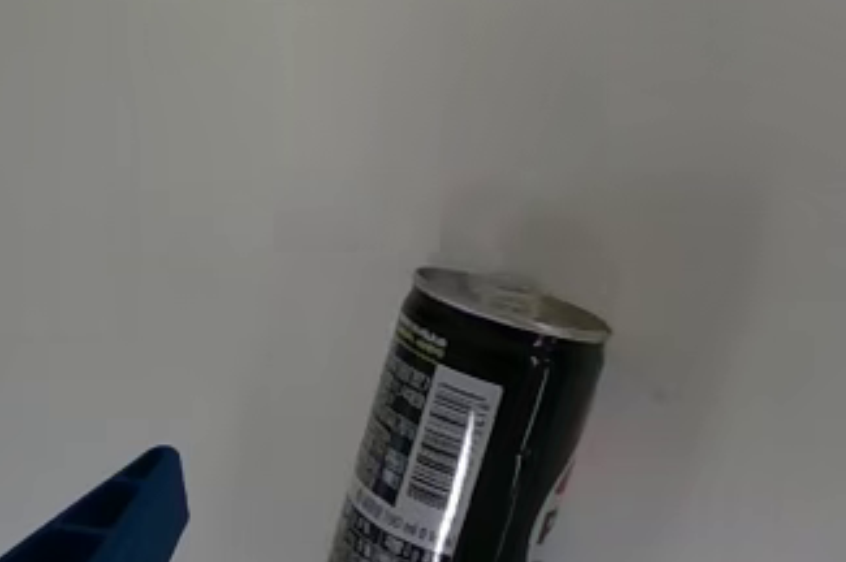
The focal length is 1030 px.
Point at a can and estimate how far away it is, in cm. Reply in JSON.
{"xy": [456, 506], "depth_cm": 23.0}
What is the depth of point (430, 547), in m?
0.230
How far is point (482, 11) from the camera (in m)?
0.286
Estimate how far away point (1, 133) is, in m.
0.317
